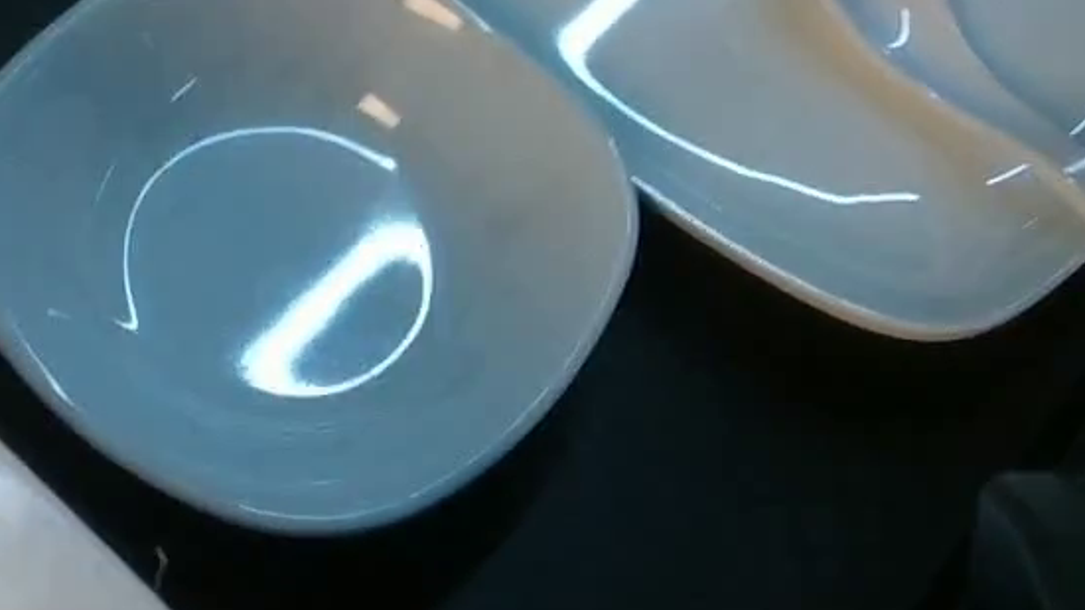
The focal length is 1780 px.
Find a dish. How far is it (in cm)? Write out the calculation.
Pixel: (287, 196)
Edge pixels: (59, 20), (515, 439)
Apparent size = sqrt((515 - 59)^2 + (439 - 20)^2) = 619 px
Real size ≈ 12.6 cm
Depth = focal length * real size / apparent size = 1780 * 12.6 / 619 = 36.2 cm
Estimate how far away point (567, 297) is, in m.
0.361
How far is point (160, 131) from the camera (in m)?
0.376
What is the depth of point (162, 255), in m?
0.366
